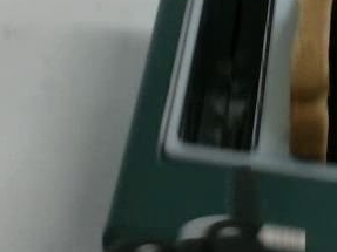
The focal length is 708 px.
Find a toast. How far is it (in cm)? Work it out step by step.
Position in the image: (315, 45)
Edge pixels: (293, 44), (329, 46)
Size in pixels = √((329 - 293)² + (46 - 44)²) = 36 px
Real size ≈ 1.4 cm
Depth = focal length × real size / size in pixels = 708 × 1.4 / 36 = 27.5 cm
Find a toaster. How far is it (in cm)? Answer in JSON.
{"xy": [281, 68], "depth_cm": 31.9}
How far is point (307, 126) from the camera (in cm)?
28.4
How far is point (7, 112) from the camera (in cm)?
47.9
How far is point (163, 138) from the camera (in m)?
0.298
